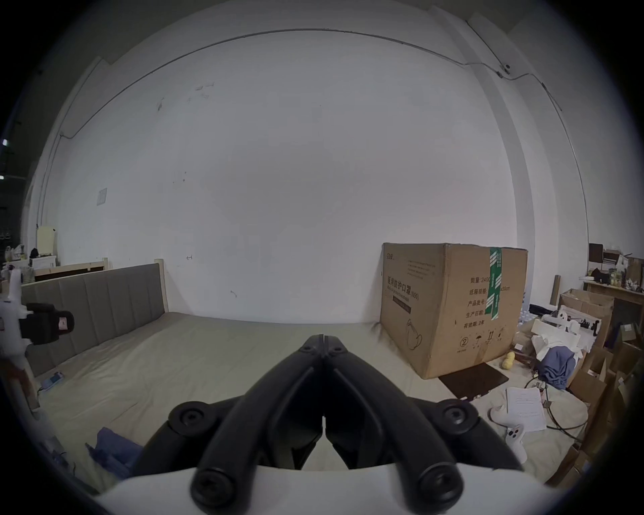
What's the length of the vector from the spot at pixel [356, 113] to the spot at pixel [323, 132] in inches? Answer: 11.7
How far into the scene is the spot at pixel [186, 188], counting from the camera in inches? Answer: 41.4
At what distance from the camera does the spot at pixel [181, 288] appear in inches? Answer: 43.1
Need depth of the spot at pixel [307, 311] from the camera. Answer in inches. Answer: 44.7
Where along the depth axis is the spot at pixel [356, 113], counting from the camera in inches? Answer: 41.6
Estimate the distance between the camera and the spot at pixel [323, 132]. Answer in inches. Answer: 41.9
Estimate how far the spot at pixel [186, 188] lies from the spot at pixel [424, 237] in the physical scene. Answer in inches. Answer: 64.4
